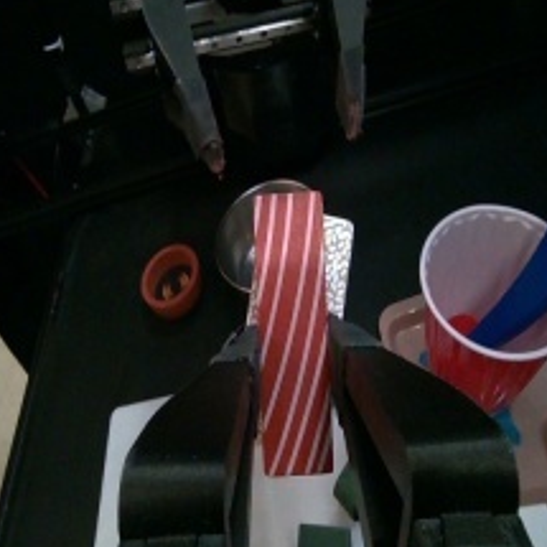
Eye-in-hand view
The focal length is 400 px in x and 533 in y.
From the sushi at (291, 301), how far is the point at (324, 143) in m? 0.420 m
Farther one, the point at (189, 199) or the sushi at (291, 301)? the point at (189, 199)
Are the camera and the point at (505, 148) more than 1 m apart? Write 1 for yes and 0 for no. 0
